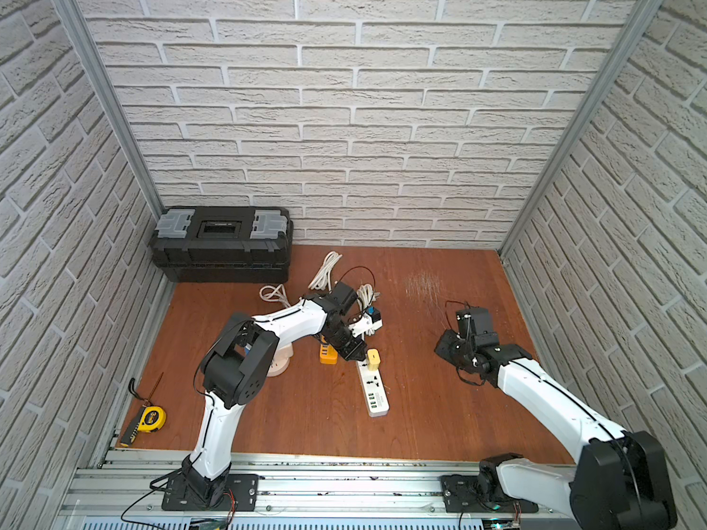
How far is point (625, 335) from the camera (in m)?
0.765
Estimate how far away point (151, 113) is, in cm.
90.3
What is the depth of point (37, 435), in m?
0.668
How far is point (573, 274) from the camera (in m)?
0.930
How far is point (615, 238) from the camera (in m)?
0.795
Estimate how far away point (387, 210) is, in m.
1.155
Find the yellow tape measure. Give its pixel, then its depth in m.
(148, 419), 0.835 m
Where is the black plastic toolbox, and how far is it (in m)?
(188, 244), 1.005 m
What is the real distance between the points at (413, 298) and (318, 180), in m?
0.478
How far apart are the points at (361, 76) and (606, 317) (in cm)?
82.1
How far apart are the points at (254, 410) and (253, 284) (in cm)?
40.7
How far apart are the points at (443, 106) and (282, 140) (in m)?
0.435
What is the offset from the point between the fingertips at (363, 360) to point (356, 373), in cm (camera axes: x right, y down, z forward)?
-1.8, 3.7, 0.8
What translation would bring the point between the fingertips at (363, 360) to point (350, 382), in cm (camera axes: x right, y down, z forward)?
-3.4, 5.9, 0.3
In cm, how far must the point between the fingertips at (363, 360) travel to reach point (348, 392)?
9.1
